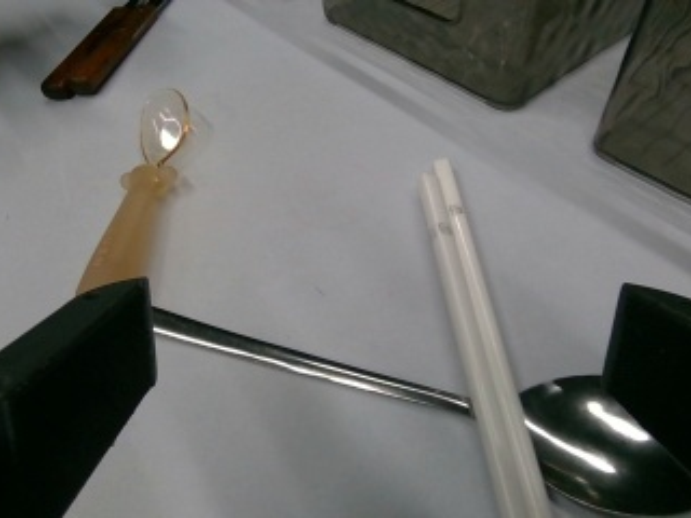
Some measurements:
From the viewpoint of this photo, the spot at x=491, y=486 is 12.8 centimeters away.
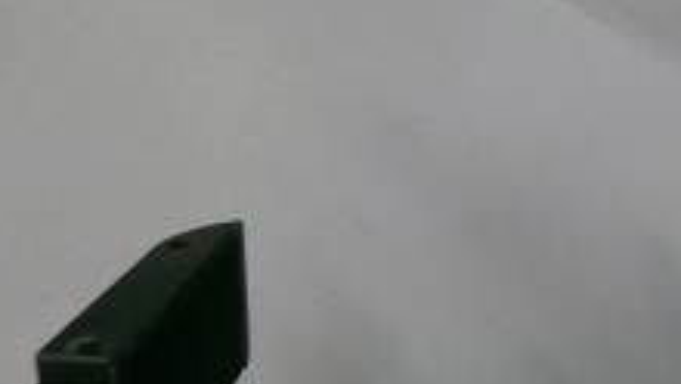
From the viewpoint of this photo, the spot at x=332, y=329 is 14.2 centimeters away.
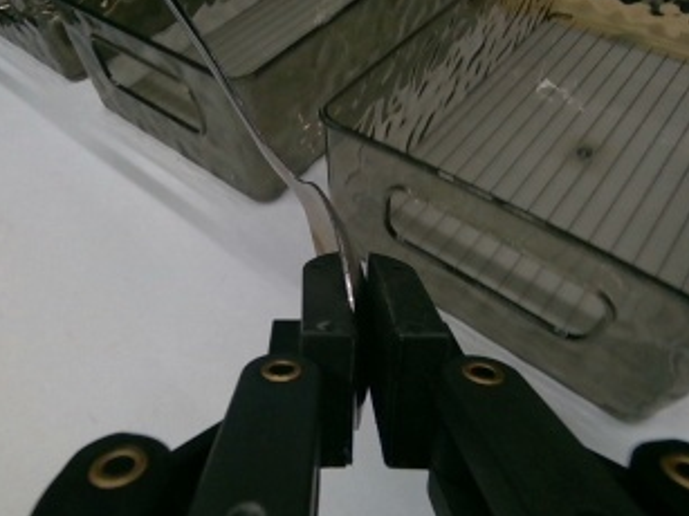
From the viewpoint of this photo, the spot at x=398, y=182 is 17.9 centimeters away.
